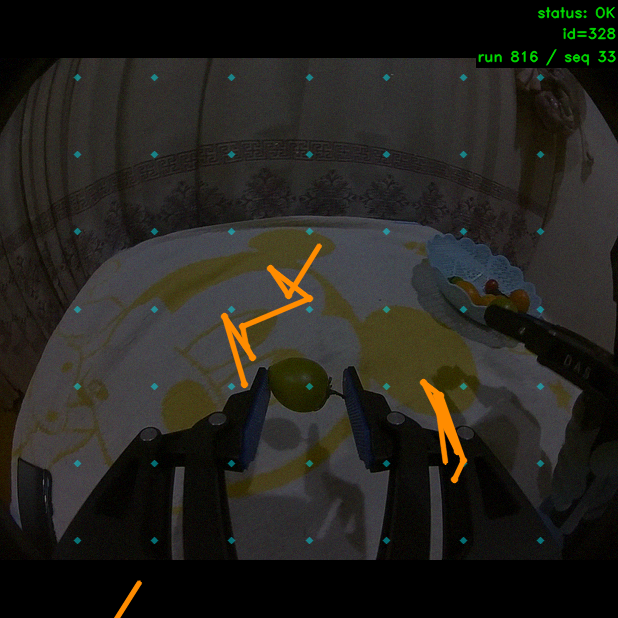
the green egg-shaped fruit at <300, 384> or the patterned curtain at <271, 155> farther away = the patterned curtain
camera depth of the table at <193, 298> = 11.2 inches
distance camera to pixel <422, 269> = 13.9 inches
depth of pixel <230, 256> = 14.3 inches
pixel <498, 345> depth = 9.2 inches
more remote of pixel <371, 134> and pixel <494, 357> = pixel <371, 134>
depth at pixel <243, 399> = 3.4 inches
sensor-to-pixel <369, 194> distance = 21.4 inches
